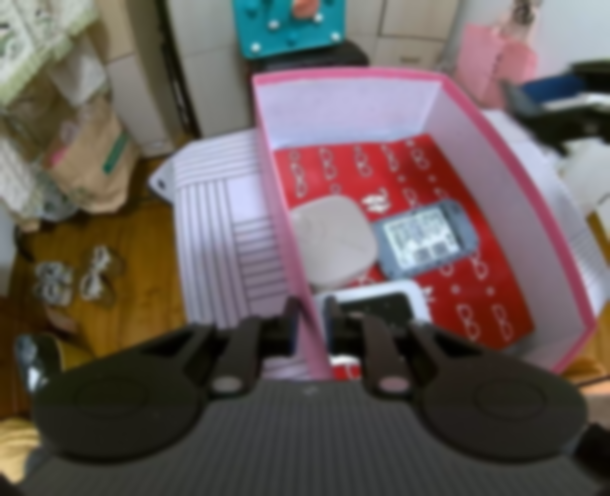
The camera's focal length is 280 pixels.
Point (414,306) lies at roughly 21.1 centimeters from the camera.
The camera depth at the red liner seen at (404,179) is 28.8 centimeters.
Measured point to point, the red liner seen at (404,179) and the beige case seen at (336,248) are 12.4 centimeters apart.
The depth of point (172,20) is 59.5 centimeters.
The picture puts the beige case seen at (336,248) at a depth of 22.6 centimeters.
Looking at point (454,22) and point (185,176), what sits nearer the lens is point (185,176).
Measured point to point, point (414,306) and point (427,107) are 22.4 centimeters apart.
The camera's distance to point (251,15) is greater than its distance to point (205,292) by 30.8 centimeters.
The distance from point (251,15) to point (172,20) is 29.1 centimeters.
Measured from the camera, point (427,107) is 28.4 centimeters away.
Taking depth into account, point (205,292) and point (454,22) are 131.5 centimeters apart.
